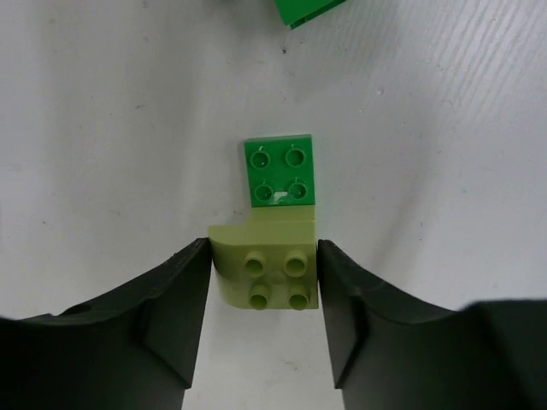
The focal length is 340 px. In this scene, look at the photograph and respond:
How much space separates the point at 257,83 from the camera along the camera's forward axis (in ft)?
0.49

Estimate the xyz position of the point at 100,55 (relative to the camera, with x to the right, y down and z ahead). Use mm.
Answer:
(-80, -71, 151)

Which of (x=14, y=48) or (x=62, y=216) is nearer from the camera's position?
(x=14, y=48)

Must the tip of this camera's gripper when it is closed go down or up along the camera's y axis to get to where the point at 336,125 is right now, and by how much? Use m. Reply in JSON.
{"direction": "up", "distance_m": 0.055}

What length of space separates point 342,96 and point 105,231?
0.479 ft

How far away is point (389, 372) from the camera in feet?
0.20

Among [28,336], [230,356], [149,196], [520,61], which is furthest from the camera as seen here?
[230,356]

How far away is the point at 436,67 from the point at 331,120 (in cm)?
4.9

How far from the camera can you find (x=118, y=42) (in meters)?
0.15

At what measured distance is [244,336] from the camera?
0.21 metres

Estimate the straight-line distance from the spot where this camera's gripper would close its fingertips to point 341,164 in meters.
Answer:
0.06

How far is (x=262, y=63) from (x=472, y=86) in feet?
0.30

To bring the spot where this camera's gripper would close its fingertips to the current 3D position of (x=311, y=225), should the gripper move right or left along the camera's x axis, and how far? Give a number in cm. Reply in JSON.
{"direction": "right", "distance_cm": 2.0}

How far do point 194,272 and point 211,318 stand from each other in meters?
0.09

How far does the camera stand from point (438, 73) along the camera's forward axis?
0.14 m

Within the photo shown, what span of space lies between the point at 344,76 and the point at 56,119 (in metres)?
0.14

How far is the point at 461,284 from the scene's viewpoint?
182 mm

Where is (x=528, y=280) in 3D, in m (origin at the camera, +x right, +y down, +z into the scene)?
(0.135, 0.038, 0.177)

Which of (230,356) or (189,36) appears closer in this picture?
(189,36)

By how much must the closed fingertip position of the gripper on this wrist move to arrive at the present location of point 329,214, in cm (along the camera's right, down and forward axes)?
(3.3, -1.4, 2.2)

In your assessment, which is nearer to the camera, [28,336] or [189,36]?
[28,336]

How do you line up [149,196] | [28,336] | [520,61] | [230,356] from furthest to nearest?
1. [230,356]
2. [149,196]
3. [520,61]
4. [28,336]

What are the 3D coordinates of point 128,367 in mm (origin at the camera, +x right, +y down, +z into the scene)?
(-31, 34, 70)

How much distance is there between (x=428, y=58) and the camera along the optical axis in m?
0.14

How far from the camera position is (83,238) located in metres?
0.19

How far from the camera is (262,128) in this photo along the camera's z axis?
15.8 centimetres

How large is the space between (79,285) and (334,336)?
16.9cm
